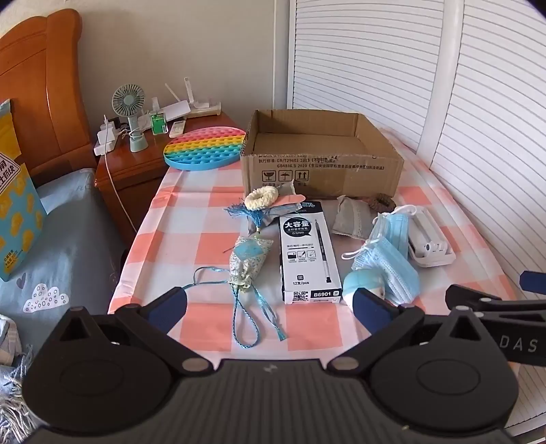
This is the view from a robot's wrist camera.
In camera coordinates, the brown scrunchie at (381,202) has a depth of 39 cm.
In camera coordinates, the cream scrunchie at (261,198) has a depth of 33 cm.
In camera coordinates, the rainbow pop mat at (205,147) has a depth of 52 cm.
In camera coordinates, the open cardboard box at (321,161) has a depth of 36 cm.
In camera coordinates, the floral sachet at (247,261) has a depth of 28 cm.
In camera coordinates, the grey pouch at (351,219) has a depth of 34 cm.
